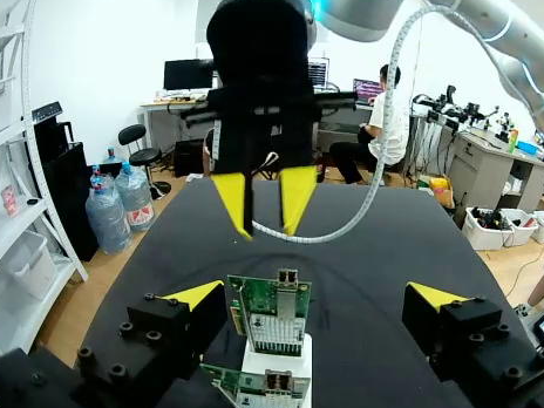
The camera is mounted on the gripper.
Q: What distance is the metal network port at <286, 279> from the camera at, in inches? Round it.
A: 7 in
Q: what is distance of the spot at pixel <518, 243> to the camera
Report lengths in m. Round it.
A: 1.27 m
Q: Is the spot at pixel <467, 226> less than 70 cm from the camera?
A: no
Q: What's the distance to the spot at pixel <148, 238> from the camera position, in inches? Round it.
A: 17 in
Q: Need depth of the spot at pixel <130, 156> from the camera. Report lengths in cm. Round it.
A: 193 cm
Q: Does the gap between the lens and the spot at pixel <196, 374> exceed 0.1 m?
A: yes
